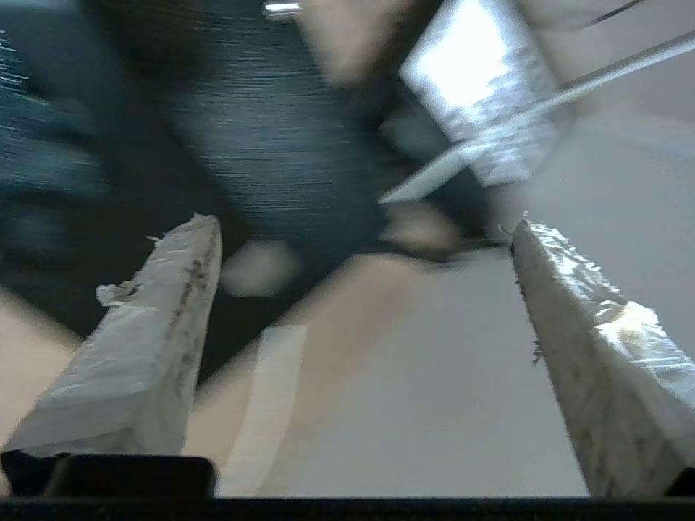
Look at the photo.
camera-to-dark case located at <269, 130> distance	20.2 centimeters.
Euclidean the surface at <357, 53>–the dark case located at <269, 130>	21.3 centimeters.
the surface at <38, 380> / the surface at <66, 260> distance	23.0 centimeters.
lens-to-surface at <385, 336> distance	54.6 centimeters.
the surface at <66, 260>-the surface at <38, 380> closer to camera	The surface at <66, 260>.
